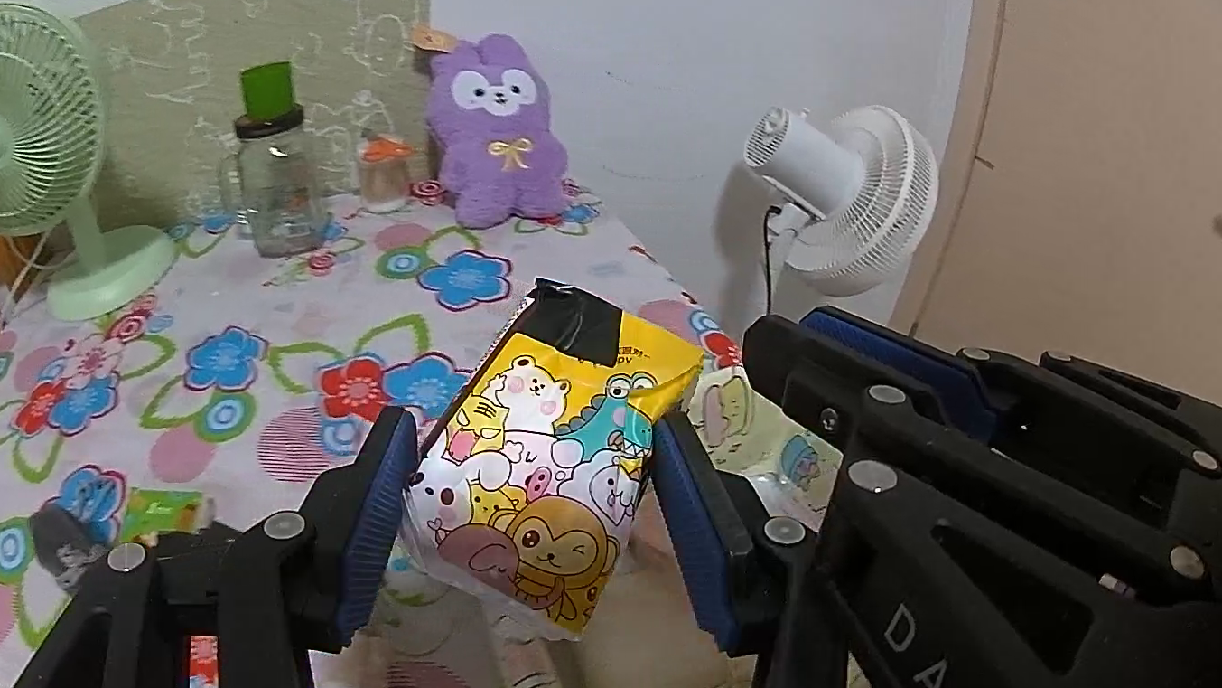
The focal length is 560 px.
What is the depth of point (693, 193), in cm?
83.2
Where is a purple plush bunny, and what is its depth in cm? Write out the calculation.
Pixel: (486, 111)
Opposite edges: (439, 142), (549, 118)
Size in pixels = √((549 - 439)² + (142 - 118)²) = 113 px
Real size ≈ 12.0 cm
Depth = focal length × real size / size in pixels = 560 × 12.0 / 113 = 59.5 cm
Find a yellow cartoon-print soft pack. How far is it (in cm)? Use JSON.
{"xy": [526, 487], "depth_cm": 10.4}
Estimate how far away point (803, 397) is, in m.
0.097
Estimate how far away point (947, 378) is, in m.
0.091
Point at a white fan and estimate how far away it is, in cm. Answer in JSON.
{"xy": [857, 181], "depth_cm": 65.3}
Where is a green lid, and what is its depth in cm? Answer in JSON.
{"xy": [265, 83], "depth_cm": 44.7}
